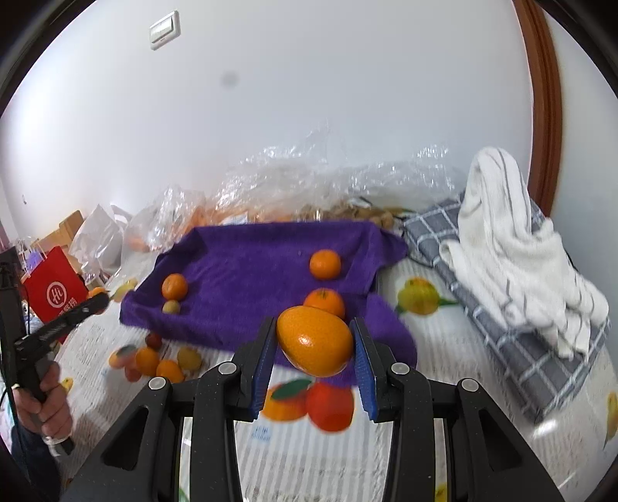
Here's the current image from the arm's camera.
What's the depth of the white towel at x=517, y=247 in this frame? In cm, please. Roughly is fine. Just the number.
17
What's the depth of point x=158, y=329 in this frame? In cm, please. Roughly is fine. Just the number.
25
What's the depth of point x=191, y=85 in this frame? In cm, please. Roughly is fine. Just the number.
34
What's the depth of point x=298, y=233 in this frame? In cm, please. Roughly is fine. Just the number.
36
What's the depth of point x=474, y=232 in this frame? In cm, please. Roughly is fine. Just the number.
26
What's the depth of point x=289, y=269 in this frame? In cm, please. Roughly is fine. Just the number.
32
